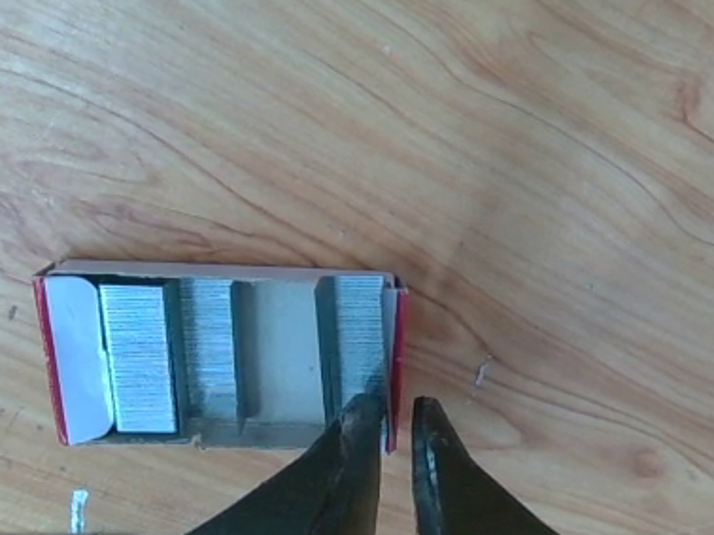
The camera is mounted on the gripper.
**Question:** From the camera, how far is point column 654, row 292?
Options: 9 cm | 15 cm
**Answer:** 15 cm

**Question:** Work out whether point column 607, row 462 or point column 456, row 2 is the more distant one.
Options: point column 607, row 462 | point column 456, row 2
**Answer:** point column 607, row 462

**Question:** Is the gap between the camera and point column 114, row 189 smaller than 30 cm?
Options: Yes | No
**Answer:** Yes

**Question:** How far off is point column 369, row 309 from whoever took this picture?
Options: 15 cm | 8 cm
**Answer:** 15 cm

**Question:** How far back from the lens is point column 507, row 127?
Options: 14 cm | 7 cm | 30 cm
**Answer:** 14 cm

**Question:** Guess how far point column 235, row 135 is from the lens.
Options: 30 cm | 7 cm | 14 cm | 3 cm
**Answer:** 14 cm

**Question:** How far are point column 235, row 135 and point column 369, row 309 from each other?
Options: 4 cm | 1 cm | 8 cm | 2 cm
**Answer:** 4 cm

